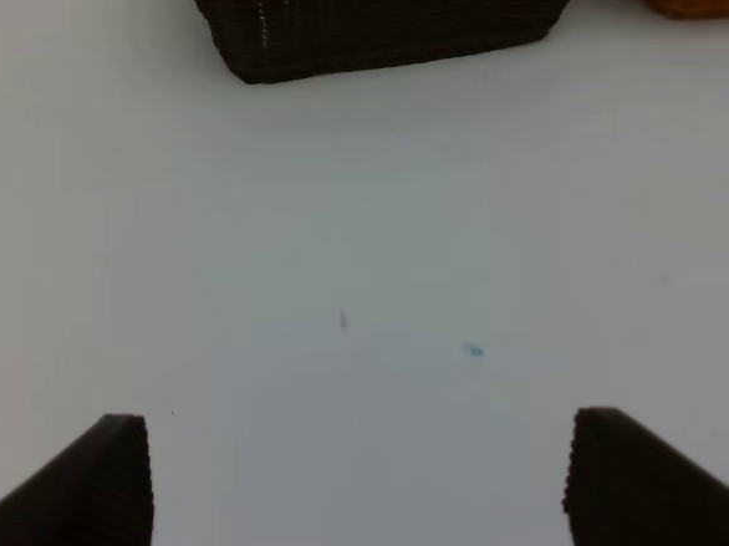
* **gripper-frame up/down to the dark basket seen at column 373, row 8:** Up by 29 mm
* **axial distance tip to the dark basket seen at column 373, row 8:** 408 mm
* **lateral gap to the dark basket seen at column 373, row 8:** Right by 22 mm
